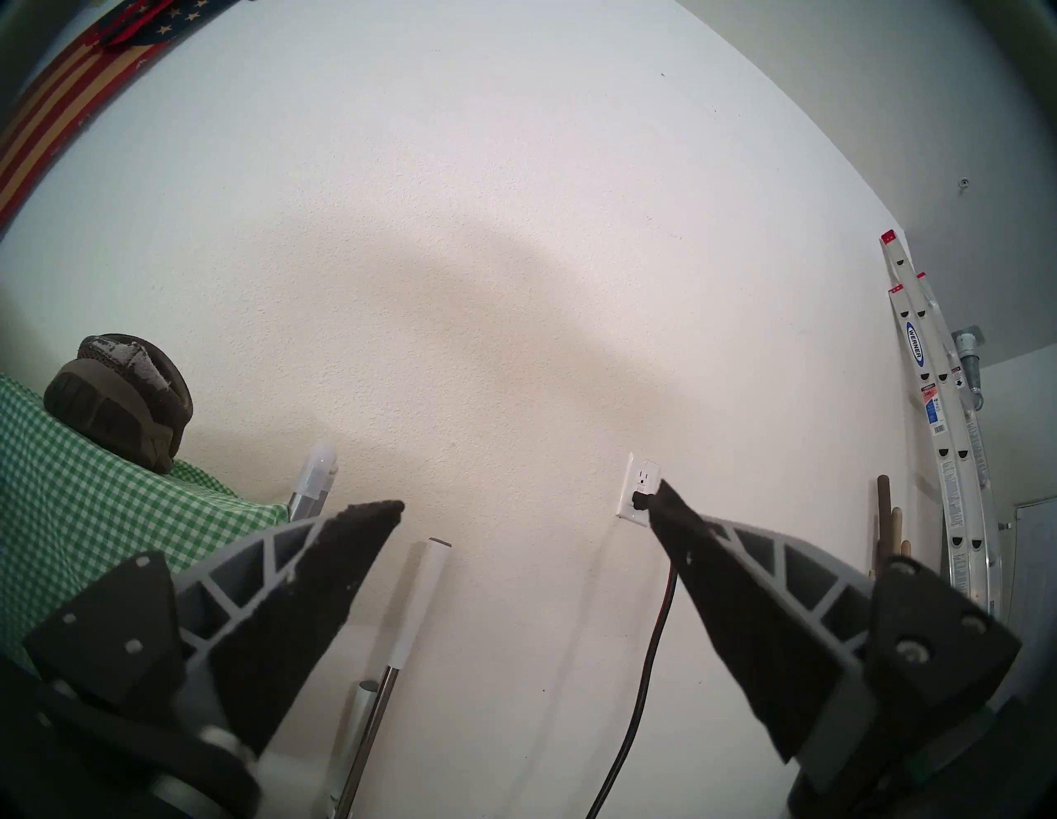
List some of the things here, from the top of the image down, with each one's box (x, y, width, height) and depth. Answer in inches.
white electrical outlet: [616, 453, 44, 73]; 27.4 in
wooden handle: [874, 475, 19, 99]; 37.7 in
white handled metal pole: [334, 538, 116, 281]; 19.7 in

